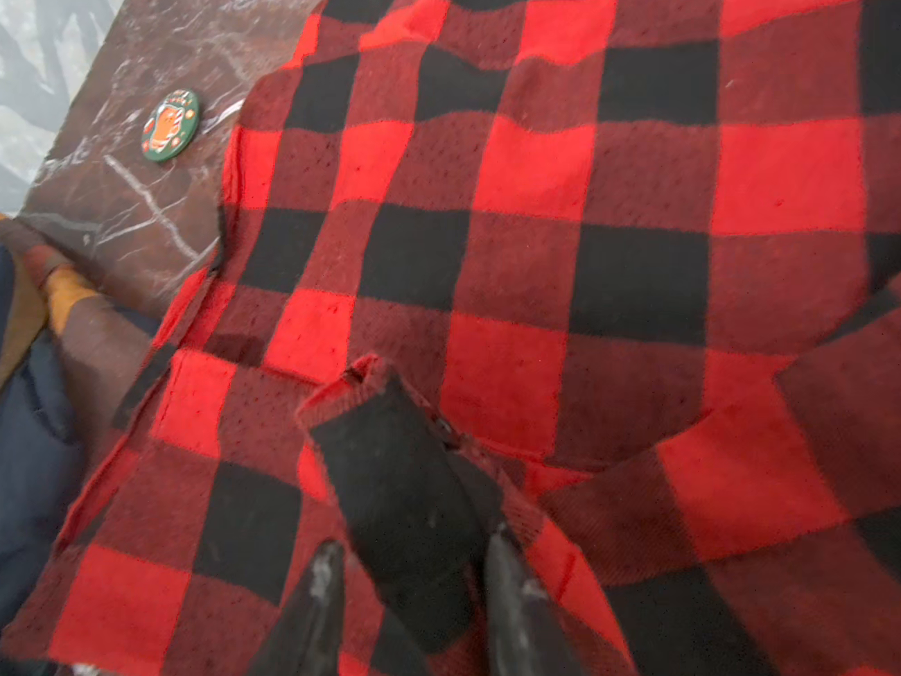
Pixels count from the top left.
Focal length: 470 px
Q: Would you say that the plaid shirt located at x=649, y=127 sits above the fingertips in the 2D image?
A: Yes
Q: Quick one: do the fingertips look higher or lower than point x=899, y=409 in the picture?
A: Lower
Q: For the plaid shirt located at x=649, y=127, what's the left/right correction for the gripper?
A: Right: 9.0cm
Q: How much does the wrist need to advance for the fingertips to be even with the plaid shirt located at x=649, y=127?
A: 11.5cm
